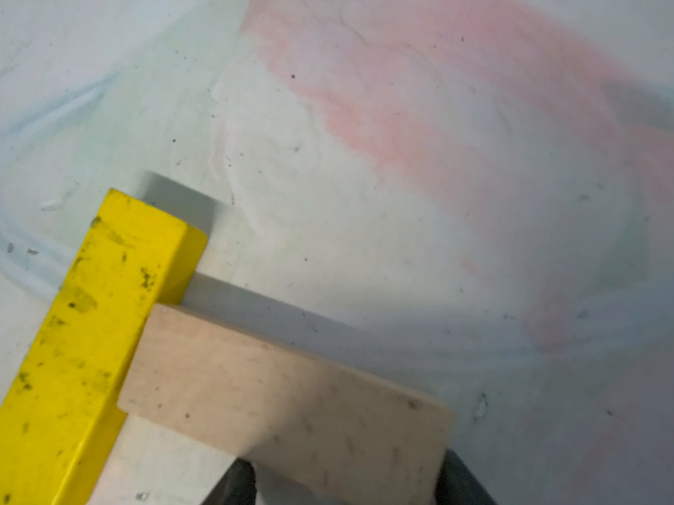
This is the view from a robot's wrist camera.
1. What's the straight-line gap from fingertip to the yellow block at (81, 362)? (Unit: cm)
Something like 8.1 cm.
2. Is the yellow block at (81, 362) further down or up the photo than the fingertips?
The yellow block at (81, 362) is further up in the photo.
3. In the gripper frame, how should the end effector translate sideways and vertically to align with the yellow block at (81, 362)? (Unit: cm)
Move 7.7 cm left and 2.3 cm up.
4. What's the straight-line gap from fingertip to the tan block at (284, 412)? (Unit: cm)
Something like 2.3 cm.
